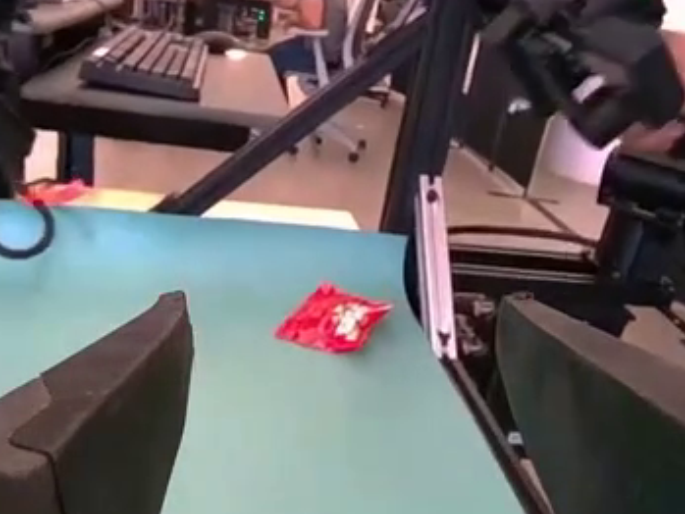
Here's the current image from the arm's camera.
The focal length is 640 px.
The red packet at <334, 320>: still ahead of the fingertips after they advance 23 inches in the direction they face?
No
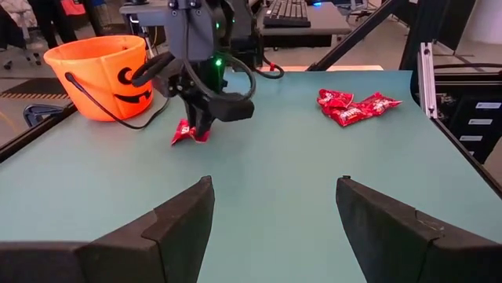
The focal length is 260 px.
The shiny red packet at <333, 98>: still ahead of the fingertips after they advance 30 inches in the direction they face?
No
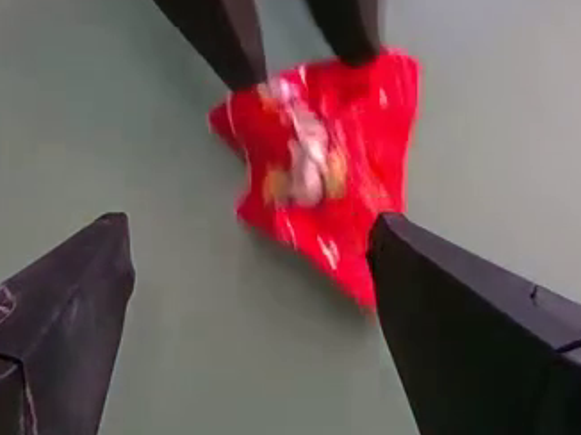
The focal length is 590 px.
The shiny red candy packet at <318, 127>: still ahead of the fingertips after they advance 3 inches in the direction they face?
No
